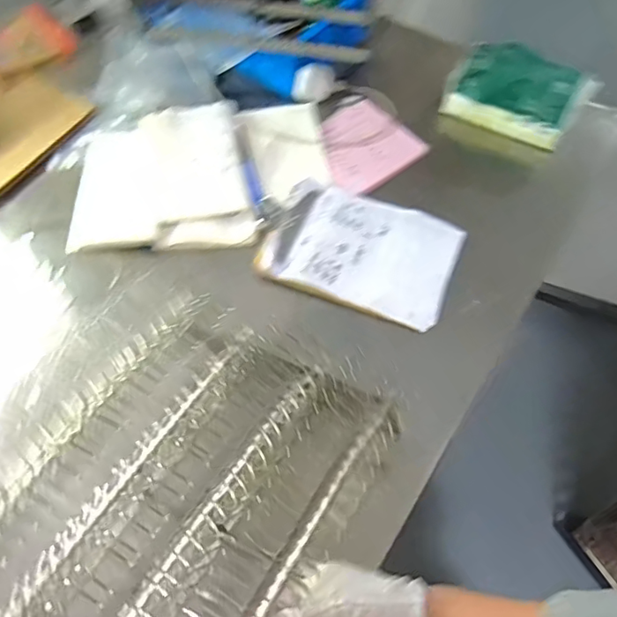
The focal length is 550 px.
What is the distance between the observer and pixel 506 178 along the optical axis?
2.550ft

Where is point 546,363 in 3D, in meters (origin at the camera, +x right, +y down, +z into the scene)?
(0.582, 0.134, 1.342)

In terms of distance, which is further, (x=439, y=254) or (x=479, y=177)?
(x=479, y=177)

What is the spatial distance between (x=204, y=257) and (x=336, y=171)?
203 millimetres

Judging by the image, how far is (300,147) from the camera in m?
0.73

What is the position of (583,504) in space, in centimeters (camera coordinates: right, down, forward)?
(64.6, 45.8, 128.2)

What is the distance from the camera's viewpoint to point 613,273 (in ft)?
4.18

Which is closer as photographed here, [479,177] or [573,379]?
[479,177]

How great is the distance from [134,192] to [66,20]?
1.378 ft

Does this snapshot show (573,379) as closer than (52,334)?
No

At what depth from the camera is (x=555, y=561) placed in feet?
3.93

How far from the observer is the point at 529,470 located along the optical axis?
128.8cm

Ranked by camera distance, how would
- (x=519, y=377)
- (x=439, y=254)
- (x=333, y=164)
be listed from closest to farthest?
(x=439, y=254) → (x=333, y=164) → (x=519, y=377)

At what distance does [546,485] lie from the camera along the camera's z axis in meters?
1.29

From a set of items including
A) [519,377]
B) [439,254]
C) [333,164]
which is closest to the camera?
[439,254]

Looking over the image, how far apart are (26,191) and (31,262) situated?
0.09m

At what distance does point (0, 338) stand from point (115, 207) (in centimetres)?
23.0

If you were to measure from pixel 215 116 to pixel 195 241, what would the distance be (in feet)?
0.60

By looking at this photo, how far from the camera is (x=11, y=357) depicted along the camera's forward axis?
28.59 inches

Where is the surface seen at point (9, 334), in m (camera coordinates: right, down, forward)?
(-0.385, 0.033, 0.727)

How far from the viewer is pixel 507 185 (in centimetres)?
78.1

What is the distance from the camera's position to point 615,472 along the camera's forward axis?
1.30m

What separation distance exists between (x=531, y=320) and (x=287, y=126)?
0.88m
